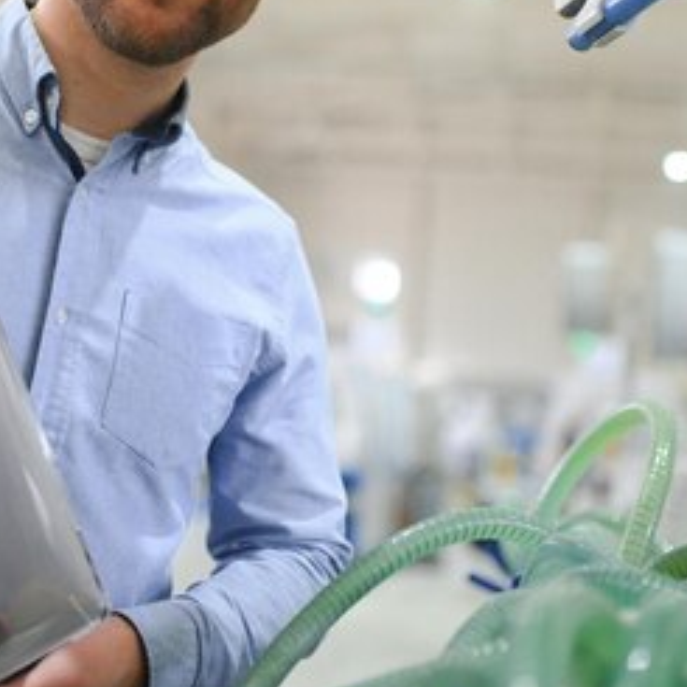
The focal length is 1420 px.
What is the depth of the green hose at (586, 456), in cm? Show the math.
Endpoints: (674, 420), (619, 549)
Real size: about 9.7 cm
Apparent size = sqrt((674 - 619)^2 + (549 - 420)^2) = 140 px
Distance from the camera = focal length * real size / apparent size = 1420 * 9.7 / 140 = 98.4 cm
